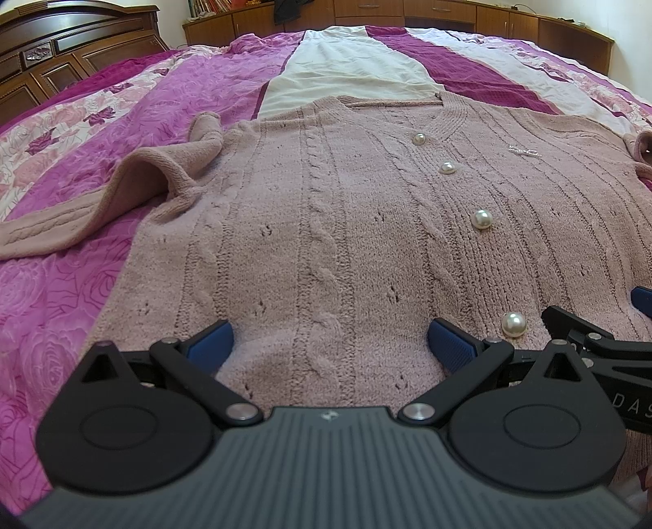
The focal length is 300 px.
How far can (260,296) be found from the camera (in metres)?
0.147

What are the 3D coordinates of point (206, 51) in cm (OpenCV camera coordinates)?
(-55.5, -89.5, 106.4)

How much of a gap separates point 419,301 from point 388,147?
170mm

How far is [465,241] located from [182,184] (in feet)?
0.658

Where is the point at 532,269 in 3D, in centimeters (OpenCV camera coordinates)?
(11.6, 1.1, 14.5)

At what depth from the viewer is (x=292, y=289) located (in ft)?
0.490

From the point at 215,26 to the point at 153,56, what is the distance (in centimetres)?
113.2

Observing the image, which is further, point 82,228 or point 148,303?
point 82,228

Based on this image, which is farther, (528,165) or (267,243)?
(528,165)

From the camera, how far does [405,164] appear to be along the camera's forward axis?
9.32 inches

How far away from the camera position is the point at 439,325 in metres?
0.118

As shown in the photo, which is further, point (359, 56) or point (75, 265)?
point (359, 56)

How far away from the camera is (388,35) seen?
1028 mm

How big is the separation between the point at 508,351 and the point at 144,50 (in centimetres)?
187.3

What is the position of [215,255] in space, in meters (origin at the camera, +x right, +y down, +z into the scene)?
(-0.067, 0.003, 0.168)

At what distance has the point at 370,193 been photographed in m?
0.202

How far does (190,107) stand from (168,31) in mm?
1990

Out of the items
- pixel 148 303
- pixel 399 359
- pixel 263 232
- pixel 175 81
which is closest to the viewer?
pixel 399 359

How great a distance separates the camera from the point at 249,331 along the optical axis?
0.442 feet

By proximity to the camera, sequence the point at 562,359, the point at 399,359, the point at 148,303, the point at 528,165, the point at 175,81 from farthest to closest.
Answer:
the point at 175,81, the point at 528,165, the point at 148,303, the point at 399,359, the point at 562,359

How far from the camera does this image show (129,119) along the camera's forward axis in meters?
0.470

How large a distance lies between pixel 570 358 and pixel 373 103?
0.370 metres

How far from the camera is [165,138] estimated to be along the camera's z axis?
36.0 centimetres
